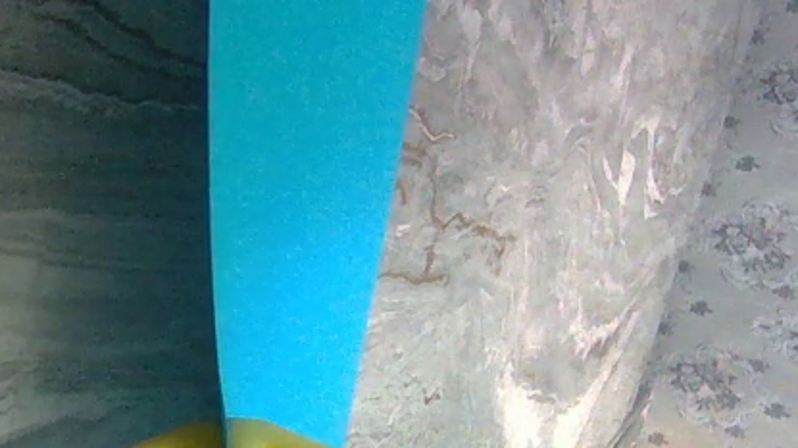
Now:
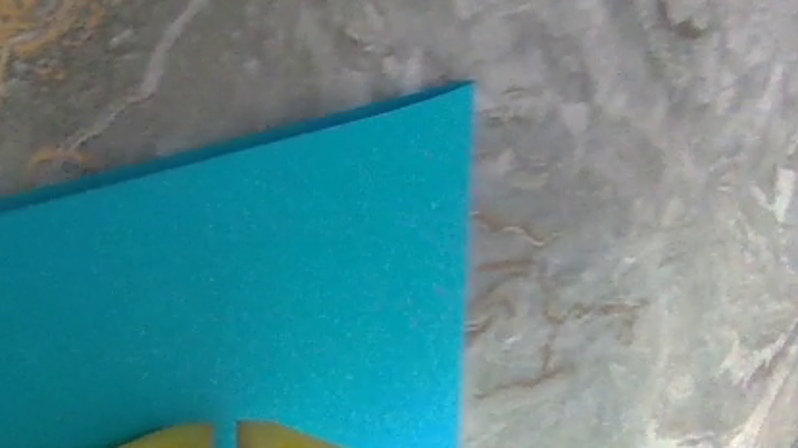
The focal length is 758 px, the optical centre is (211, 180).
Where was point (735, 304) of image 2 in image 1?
[582, 272]
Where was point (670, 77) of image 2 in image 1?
[547, 19]
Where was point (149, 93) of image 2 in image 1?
out of view
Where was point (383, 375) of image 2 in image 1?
[296, 204]
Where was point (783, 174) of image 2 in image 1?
[626, 156]
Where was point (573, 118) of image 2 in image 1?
[469, 23]
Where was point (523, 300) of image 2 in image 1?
[415, 191]
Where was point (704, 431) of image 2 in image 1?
[549, 392]
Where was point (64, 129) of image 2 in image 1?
out of view
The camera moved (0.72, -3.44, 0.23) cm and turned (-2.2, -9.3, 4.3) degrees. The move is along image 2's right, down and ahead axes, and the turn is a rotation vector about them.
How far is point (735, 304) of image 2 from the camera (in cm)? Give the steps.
Same point in image 1: (582, 272)
Lens distortion: too large to triangulate
Estimated depth ≈ 28.5 cm
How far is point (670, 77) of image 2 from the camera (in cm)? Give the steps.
Same point in image 1: (547, 19)
Lens distortion: small
With the camera's turn undone = (547, 19) rotated by (2.2, 9.3, -4.3) degrees = (695, -60)
Parallax in y = -60 − 77 = -137 px
Pixels from centre = -60 − 180 = -240 px
Depth = (focal length × move down − pixels from centre × move ahead) ÷ parallax = (758 × (-3.44) − (-240) × 0.23) ÷ (-137) = (-2607.52 − (-55.2)) ÷ (-137) = -2552.32 ÷ (-137) = 18.6 cm
